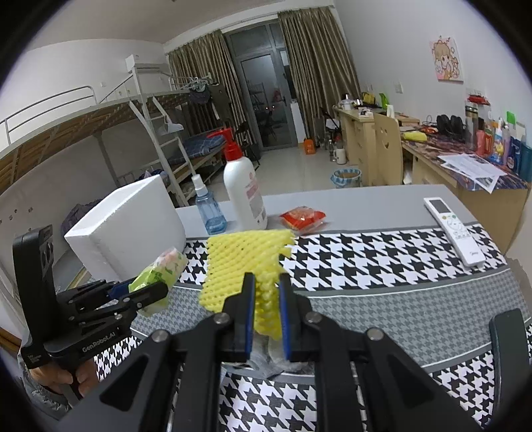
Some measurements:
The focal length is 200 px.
required jaw opening for the red snack packet at (302, 219): 6.5 cm
spatial distance the red snack packet at (302, 219) to the green packet at (167, 269): 23.4 cm
farther one between the red snack packet at (302, 219) and the foam box at (135, 222): the red snack packet
distance camera to the green packet at (167, 269): 18.8 cm
